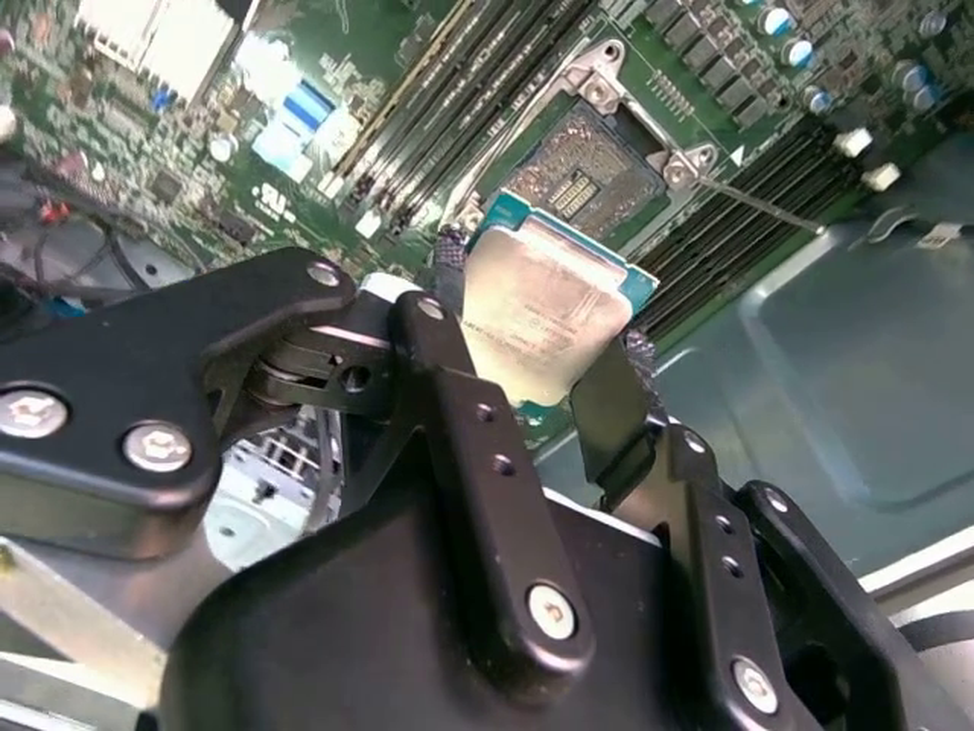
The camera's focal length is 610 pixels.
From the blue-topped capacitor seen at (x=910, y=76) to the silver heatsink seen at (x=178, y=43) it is 0.268 m.
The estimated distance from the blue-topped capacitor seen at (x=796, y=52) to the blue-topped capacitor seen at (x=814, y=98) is 0.018 m.
